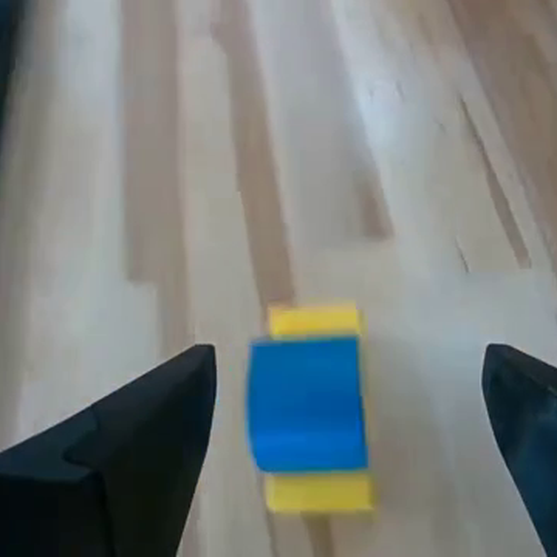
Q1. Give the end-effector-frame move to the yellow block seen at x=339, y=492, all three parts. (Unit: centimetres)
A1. 0.2 centimeters left, 4.5 centimeters down, 1.3 centimeters forward.

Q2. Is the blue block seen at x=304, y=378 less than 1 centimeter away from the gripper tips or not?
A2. No.

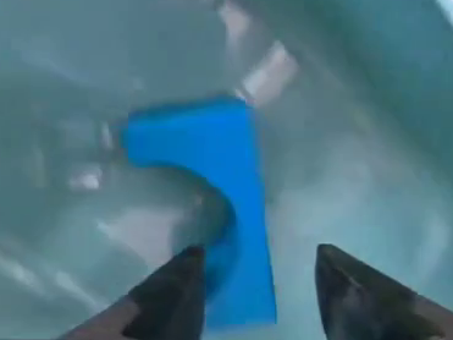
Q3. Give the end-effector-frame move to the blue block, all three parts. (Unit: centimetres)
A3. 1.8 centimeters left, 3.4 centimeters up, 0.8 centimeters forward.

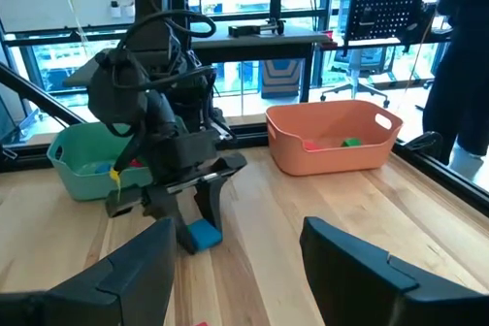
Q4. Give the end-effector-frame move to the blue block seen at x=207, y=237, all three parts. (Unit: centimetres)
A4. 1.7 centimeters left, 14.3 centimeters down, 22.7 centimeters forward.

